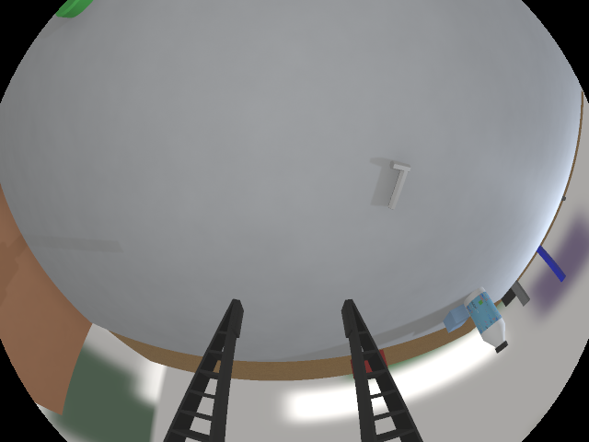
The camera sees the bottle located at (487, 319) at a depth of 22.4 centimetres.
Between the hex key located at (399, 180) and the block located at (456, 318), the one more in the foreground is the hex key.
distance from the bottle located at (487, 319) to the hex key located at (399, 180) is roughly 39.2 centimetres
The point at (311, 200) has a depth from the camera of 15.1 centimetres.
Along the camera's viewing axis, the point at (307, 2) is 6.9 centimetres out.
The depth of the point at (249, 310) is 23.7 centimetres.
